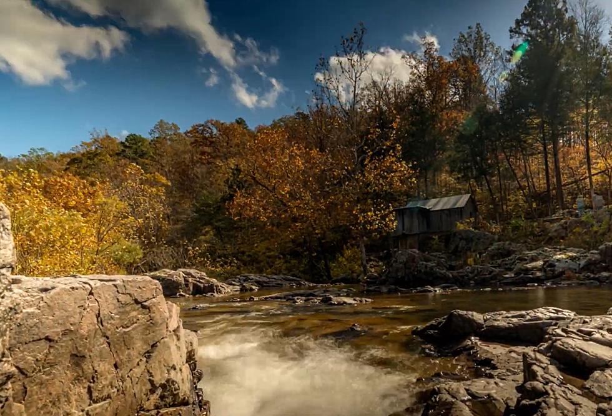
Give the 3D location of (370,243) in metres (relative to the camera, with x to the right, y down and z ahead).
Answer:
(5.93, 3.29, 34.56)

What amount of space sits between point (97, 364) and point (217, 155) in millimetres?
44306

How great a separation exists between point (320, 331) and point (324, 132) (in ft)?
75.2

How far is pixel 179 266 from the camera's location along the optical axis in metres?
30.3

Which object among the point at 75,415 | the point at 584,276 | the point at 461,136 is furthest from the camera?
the point at 461,136

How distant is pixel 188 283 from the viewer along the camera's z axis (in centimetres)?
2233

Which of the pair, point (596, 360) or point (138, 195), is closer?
point (596, 360)

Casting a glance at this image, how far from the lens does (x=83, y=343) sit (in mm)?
4543

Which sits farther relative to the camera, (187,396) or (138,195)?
(138,195)

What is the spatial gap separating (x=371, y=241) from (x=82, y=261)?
1014 inches

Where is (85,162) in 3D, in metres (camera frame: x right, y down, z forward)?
(-25.04, -5.22, 42.88)

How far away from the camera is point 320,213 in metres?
27.2

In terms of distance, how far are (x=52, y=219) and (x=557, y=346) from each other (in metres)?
11.5

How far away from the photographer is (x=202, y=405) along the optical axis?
6246 mm

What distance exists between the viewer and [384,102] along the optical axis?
38.6 metres

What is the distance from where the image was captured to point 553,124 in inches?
1240

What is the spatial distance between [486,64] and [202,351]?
50.0 meters

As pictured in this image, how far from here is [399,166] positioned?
2622 cm

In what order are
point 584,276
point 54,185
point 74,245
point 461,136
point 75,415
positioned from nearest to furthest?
point 75,415 → point 74,245 → point 54,185 → point 584,276 → point 461,136

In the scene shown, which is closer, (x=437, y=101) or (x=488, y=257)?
(x=488, y=257)

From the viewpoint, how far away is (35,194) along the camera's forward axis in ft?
36.3

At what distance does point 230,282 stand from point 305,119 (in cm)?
1869

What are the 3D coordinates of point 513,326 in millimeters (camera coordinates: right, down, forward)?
(4561, 2613, 8281)
